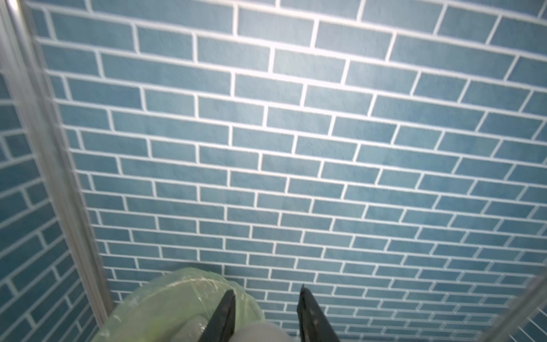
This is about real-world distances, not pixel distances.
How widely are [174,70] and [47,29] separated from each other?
0.616 feet

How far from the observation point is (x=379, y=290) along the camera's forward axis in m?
0.55

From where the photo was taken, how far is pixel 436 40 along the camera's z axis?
1.013ft

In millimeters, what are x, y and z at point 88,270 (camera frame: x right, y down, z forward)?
(-424, 185, 455)

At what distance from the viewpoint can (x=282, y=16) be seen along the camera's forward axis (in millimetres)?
294

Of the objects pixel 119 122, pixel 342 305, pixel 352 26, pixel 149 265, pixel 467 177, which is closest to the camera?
pixel 352 26

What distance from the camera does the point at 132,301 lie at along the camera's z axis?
0.34 metres

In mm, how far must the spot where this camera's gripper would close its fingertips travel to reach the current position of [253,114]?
312

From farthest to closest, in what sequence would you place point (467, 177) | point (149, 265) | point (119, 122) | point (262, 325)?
point (149, 265) > point (467, 177) > point (119, 122) > point (262, 325)

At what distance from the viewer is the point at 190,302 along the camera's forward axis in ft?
1.36

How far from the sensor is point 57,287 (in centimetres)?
40.1

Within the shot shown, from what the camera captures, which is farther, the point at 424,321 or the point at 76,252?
the point at 424,321

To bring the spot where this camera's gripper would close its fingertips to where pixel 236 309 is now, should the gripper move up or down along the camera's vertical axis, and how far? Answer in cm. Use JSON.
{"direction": "down", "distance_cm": 18.3}

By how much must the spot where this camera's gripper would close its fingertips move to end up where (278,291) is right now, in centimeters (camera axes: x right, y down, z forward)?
(3.7, 22.8, 45.2)

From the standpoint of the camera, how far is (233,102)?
0.34m

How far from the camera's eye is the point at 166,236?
0.46 metres

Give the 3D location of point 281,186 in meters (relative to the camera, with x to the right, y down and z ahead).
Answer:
(0.033, 0.001, 0.413)

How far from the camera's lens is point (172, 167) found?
391 mm

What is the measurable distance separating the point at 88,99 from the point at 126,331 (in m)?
0.38

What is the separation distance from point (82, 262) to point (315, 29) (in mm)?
653

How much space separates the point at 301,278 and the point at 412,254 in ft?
0.97

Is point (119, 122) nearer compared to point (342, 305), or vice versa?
point (119, 122)

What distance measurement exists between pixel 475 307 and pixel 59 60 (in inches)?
45.74

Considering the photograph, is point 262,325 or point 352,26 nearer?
point 262,325

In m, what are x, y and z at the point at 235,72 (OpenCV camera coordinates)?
(-0.052, -0.181, 0.323)

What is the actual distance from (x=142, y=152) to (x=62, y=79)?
154 millimetres

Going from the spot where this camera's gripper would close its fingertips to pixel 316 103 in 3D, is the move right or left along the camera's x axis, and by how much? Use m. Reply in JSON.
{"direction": "right", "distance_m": 0.092}
